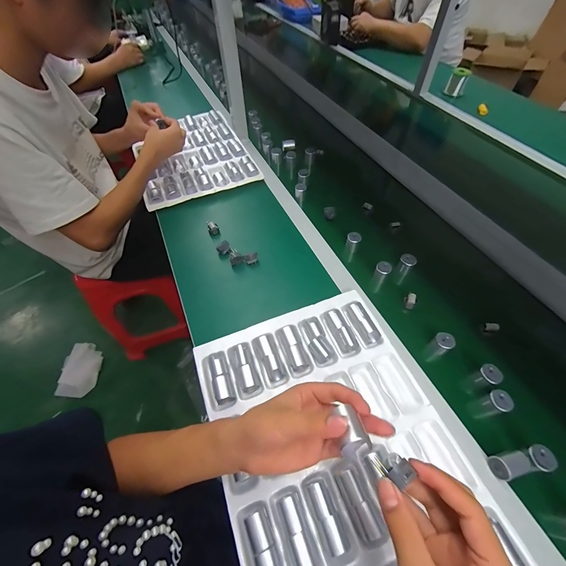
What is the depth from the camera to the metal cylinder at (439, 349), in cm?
49.3
